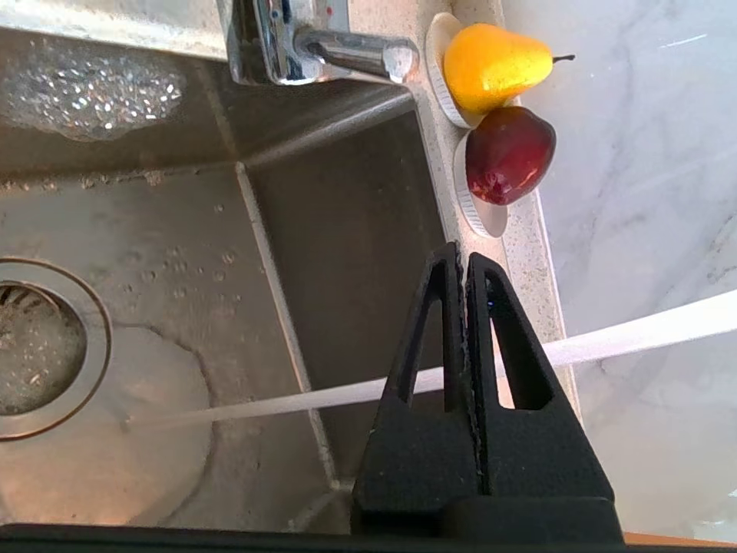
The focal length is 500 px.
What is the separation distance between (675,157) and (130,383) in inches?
20.35

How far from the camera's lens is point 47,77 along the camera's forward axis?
8.52 inches

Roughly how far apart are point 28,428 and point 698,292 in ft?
1.860

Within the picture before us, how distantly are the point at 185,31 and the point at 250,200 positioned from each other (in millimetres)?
328

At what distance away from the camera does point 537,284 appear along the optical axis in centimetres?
52.4

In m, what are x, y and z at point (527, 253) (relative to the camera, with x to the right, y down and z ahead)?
(0.172, -0.024, 0.523)

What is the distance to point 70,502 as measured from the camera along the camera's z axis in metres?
0.361

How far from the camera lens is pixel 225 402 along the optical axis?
0.477 meters

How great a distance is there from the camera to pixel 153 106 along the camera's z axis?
26.3 cm

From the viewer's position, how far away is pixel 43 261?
380mm

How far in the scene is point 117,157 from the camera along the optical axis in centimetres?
39.2

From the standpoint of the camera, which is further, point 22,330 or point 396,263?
point 396,263

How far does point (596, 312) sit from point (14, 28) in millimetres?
508

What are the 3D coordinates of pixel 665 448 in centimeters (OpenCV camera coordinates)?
(32.2, 18.7, 50.6)

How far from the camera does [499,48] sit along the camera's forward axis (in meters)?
0.433

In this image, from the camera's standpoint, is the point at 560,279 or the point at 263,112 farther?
the point at 560,279

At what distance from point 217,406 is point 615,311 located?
1.336 feet

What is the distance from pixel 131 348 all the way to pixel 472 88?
36.2 centimetres

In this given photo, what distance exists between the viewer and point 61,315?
0.385m

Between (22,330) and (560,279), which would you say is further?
(560,279)

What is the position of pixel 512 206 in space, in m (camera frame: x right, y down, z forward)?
(0.155, -0.074, 0.520)
